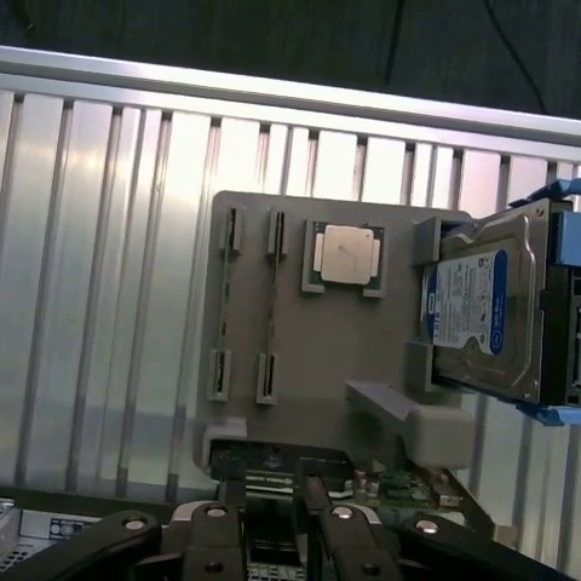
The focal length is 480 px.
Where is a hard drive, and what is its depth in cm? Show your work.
Pixel: (504, 308)
Edge pixels: (498, 396), (509, 210)
Apparent span = √((509 - 498)² + (396 - 210)²) = 186 px
True span ≈ 10.2 cm
Depth = focal length · true span / apparent span = 480 · 10.2 / 186 = 26.3 cm
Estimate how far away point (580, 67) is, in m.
1.305
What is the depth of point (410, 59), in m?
1.278
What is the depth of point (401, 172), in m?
0.386
